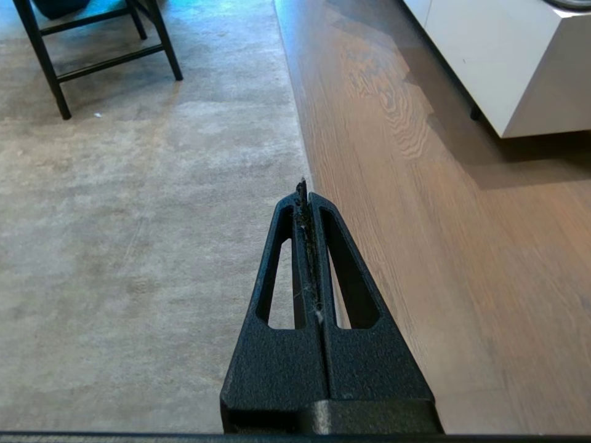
**How much further away from here is the point at (147,42) than the point at (109,271)?**
659 mm

**From the camera's viewpoint, is the point at (419,236) closer in than the point at (424,24)?**
yes

**What's the depth to the point at (106,83)?**
1376 mm

